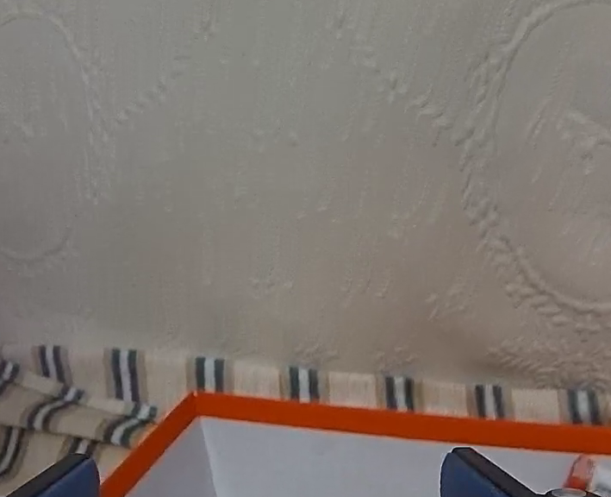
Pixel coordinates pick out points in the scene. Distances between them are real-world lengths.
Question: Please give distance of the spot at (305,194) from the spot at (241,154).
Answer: 4.6 cm

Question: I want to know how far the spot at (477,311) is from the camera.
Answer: 37.2 cm

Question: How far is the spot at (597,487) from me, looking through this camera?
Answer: 23.2 cm

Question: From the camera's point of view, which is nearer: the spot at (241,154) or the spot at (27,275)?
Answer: the spot at (241,154)

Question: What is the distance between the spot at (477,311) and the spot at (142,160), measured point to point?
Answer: 22.8 cm

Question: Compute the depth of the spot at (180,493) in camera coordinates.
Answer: 28.5 cm

